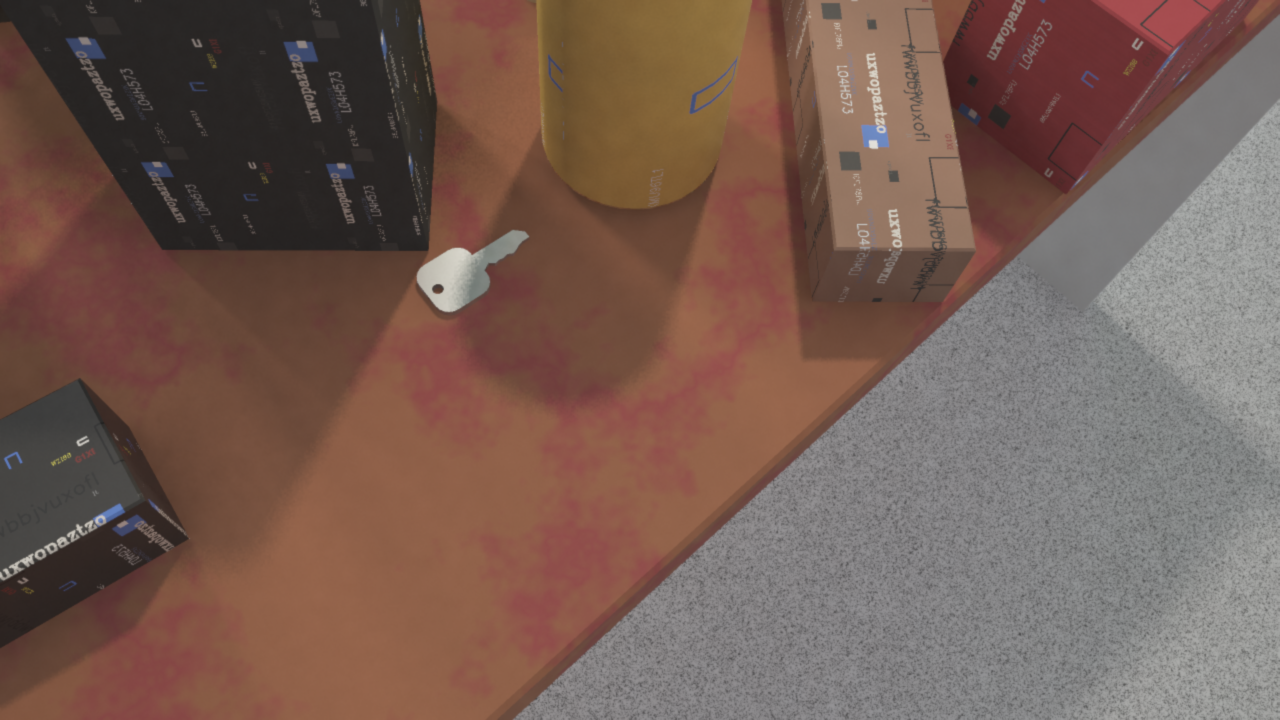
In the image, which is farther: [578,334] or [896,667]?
[896,667]

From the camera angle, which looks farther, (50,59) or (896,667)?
(896,667)

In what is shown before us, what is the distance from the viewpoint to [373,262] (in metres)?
0.380

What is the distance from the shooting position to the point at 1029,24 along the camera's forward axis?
0.369 m

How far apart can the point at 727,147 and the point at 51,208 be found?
23.9 cm

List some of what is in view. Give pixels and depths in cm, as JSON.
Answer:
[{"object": "key", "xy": [465, 273], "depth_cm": 37.7}]

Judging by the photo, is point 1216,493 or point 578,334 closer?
point 578,334

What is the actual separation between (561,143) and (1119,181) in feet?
2.903

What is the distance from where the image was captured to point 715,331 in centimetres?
37.6

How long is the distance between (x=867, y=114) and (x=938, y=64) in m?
0.035

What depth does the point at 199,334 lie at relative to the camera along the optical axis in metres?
0.365

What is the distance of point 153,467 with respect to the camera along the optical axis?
1.132ft

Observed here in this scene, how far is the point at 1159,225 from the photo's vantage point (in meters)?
1.090

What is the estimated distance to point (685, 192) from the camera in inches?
15.38

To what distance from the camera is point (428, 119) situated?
383 mm

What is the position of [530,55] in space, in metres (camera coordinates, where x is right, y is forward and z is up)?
(-0.042, 0.421, 0.116)

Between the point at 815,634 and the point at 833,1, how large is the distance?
806 millimetres

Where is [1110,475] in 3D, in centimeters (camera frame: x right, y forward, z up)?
(50.2, 117.5, -12.3)
